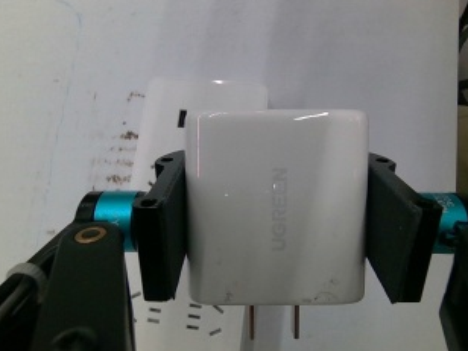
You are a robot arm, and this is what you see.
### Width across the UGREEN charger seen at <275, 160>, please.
about 1.5 inches

